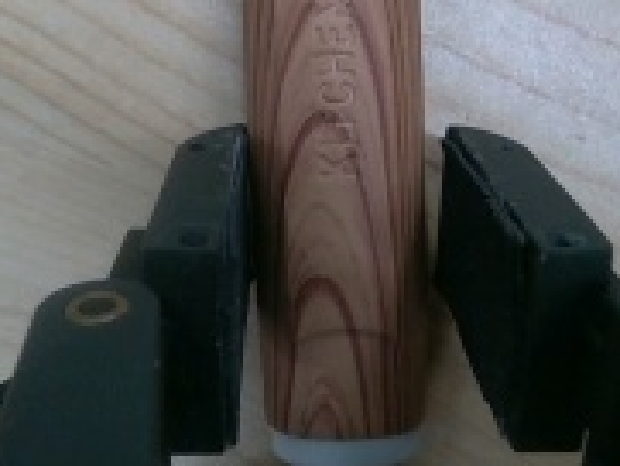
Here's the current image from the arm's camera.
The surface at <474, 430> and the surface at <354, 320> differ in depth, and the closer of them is the surface at <354, 320>.
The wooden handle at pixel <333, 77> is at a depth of 0.083 m.
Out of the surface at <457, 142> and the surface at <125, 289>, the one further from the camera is the surface at <457, 142>.
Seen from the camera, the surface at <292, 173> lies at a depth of 0.085 m.
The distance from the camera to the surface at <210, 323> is 0.073 m.
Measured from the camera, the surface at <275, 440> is 0.091 m away.
